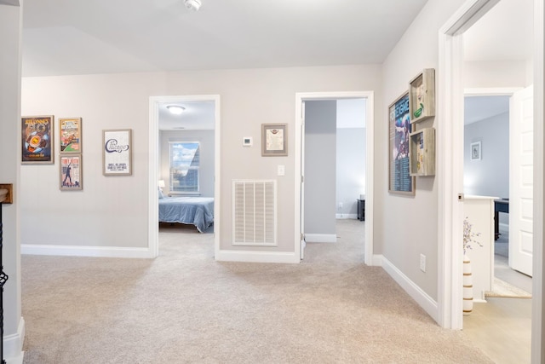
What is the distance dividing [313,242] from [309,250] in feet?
1.73

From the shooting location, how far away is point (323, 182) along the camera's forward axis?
14.3ft

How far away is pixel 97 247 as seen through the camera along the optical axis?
3393mm

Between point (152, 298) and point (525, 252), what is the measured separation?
12.2 feet

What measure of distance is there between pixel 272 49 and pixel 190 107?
10.2 ft

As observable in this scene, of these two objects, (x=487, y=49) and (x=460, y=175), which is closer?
(x=460, y=175)

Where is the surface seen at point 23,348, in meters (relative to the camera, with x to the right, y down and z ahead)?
(-1.42, 0.95, 1.55)

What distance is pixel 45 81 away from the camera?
346 cm

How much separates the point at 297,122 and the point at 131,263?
8.20ft

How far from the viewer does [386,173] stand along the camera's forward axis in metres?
2.98

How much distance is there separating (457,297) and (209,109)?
507cm

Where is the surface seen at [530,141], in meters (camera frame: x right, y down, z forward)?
(2.76, -0.43, 2.91)

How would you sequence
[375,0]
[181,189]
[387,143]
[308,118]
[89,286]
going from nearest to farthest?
[375,0], [89,286], [387,143], [308,118], [181,189]

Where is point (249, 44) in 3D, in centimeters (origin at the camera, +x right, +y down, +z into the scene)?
(-23, -135, 267)

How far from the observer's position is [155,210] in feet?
11.0

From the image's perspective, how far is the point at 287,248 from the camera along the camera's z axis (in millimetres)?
3191

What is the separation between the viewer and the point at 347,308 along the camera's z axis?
203cm

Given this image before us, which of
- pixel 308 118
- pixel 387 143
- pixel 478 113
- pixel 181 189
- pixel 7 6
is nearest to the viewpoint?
pixel 7 6

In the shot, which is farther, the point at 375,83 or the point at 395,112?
the point at 375,83

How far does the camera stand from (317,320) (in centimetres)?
184

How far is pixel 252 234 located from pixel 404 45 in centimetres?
245

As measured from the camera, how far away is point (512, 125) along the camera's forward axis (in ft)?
10.2
